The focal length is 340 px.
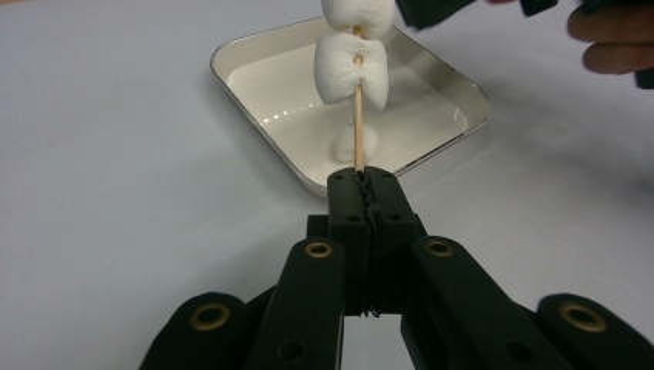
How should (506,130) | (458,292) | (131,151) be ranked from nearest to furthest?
(458,292) → (131,151) → (506,130)

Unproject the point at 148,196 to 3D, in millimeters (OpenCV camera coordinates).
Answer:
(-94, 6, 176)

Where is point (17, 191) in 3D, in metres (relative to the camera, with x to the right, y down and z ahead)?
(-0.158, 0.003, 0.169)

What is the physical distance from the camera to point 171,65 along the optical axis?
0.790ft

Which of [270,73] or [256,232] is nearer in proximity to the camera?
[256,232]

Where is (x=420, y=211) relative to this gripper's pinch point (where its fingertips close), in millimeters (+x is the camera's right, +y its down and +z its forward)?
(43, 8, 76)

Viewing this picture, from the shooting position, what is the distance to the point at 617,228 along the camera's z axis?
198mm

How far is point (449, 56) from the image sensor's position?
0.289 meters

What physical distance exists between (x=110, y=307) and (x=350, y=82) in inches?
5.48

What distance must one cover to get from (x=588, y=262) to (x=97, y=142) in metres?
0.285

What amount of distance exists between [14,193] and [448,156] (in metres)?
0.243

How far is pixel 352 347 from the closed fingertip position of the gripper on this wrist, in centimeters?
6.9

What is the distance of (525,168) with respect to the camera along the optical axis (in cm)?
21.9

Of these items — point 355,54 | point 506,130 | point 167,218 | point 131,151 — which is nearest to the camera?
point 355,54

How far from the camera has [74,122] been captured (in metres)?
0.200

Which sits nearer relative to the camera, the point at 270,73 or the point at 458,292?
the point at 458,292

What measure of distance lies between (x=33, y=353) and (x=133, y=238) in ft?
0.180

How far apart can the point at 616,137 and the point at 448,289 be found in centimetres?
27.5

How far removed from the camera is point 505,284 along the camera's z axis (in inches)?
6.66

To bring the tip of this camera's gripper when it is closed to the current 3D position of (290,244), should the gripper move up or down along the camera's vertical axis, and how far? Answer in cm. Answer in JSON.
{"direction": "down", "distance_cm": 2.2}

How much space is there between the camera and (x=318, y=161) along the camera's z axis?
0.200 m

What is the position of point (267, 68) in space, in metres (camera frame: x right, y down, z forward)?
(-0.044, -0.086, 0.247)

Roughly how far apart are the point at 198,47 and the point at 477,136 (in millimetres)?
218

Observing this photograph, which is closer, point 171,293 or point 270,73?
point 171,293

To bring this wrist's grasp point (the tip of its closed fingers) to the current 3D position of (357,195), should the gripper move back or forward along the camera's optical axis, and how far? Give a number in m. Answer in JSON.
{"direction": "back", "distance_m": 0.020}

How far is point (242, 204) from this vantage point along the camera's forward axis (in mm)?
179

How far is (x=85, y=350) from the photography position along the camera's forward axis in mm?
132
